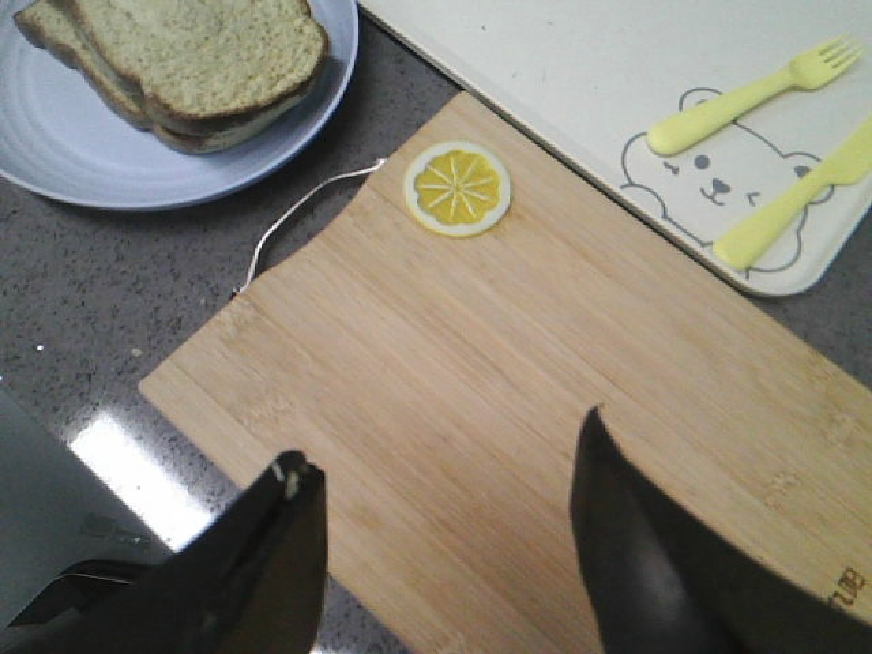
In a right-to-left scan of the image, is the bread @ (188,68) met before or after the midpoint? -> after
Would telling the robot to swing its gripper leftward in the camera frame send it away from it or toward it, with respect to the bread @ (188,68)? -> toward it
